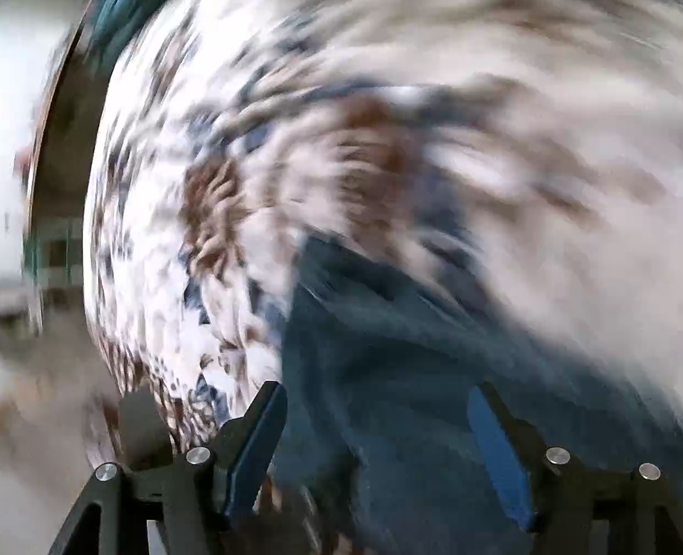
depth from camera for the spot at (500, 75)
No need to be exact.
17 cm
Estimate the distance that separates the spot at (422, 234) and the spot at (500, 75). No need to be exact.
12 cm
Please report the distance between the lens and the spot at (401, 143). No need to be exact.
22 cm
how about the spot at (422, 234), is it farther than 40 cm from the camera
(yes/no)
no
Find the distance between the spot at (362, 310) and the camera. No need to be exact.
24 cm
